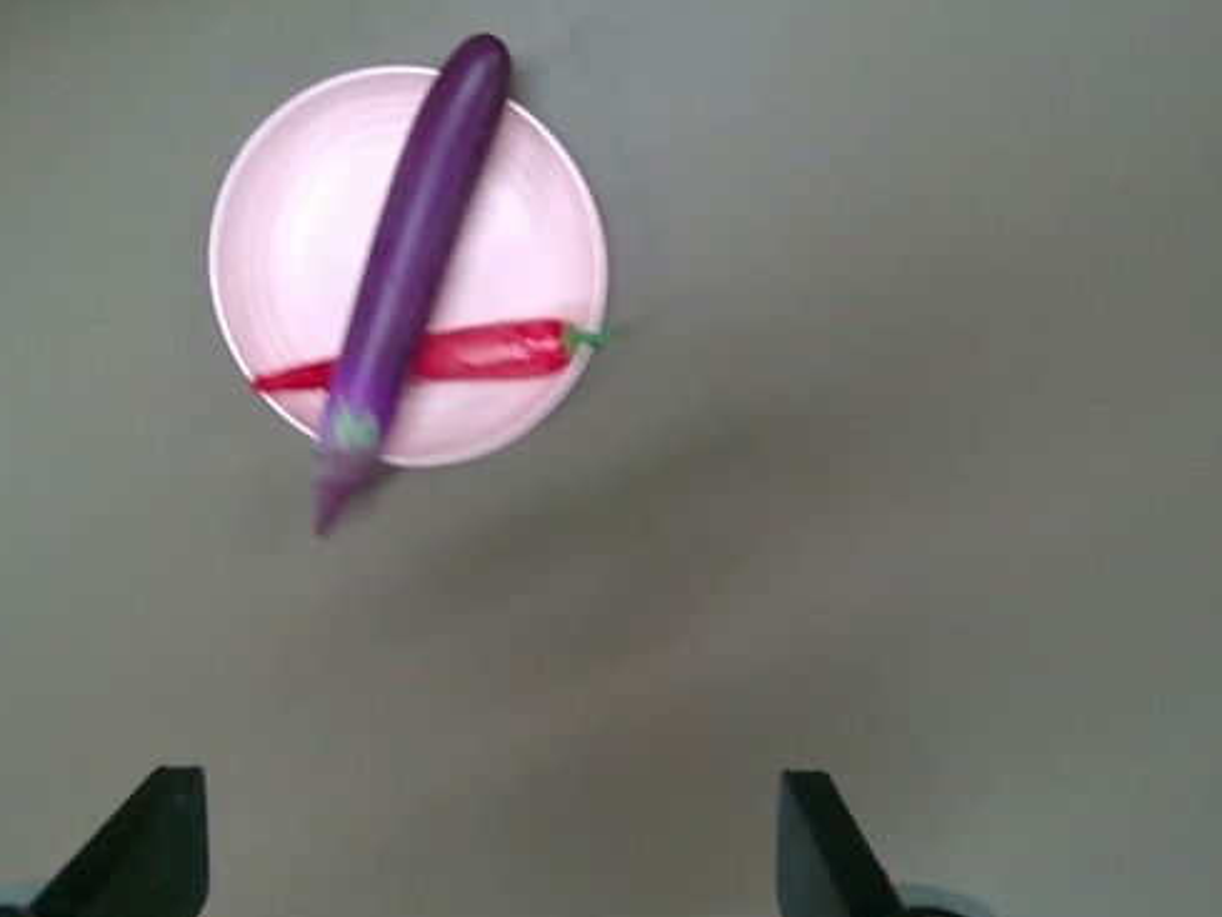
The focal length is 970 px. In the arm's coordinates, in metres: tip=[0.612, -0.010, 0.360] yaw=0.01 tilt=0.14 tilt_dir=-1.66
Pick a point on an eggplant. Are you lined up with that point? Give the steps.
Eggplant: pixel (458, 116)
Going straight down, the gripper lands at: (546, 395)
Gap right in the picture ~ -0.038 m
Gap up in the picture ~ 0.138 m
Picture right, in the arm's axes = (cos(yaw), sin(yaw)) = (cos(0.01), sin(0.01)) = (1.000, 0.010)
Picture up, in the arm's axes = (-sin(yaw), cos(yaw)) = (-0.010, 1.000)
Move = gap right * picture right + gap up * picture up = -0.038 * (1.000, 0.010) + 0.138 * (-0.010, 1.000) = (-0.039, 0.138) m
Target = tip + move = (0.612, -0.010) + (-0.039, 0.138) = (0.573, 0.128) m
Distance to move = sqrt((-0.039)**2 + 0.138**2) = 0.143 m
Lined up (within 0.02 m)? 0.143 >= 0.02, so no
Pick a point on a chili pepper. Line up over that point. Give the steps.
Chili pepper: pixel (536, 346)
Going straight down, the gripper lands at: (546, 395)
Gap right in the picture ~ -0.005 m
Gap up in the picture ~ 0.026 m
Picture right, in the arm's axes = (cos(yaw), sin(yaw)) = (cos(0.01), sin(0.01)) = (1.000, 0.010)
Picture up, in the arm's axes = (-sin(yaw), cos(yaw)) = (-0.010, 1.000)
Move = gap right * picture right + gap up * picture up = -0.005 * (1.000, 0.010) + 0.026 * (-0.010, 1.000) = (-0.005, 0.026) m
Target = tip + move = (0.612, -0.010) + (-0.005, 0.026) = (0.607, 0.016) m
Distance to move = sqrt((-0.005)**2 + 0.026**2) = 0.026 m
Lined up before the move (within 0.02 m)? 0.026 >= 0.02, so no
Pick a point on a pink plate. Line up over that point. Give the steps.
Pink plate: pixel (308, 178)
Going straight down, the gripper lands at: (546, 395)
Gap right in the picture ~ -0.118 m
Gap up in the picture ~ 0.112 m
Picture right, in the arm's axes = (cos(yaw), sin(yaw)) = (cos(0.01), sin(0.01)) = (1.000, 0.010)
Picture up, in the arm's axes = (-sin(yaw), cos(yaw)) = (-0.010, 1.000)
Move = gap right * picture right + gap up * picture up = -0.118 * (1.000, 0.010) + 0.112 * (-0.010, 1.000) = (-0.119, 0.111) m
Target = tip + move = (0.612, -0.010) + (-0.119, 0.111) = (0.493, 0.101) m
Distance to move = sqrt((-0.119)**2 + 0.111**2) = 0.163 m
Lined up before the move (within 0.02 m)? 0.163 >= 0.02, so no
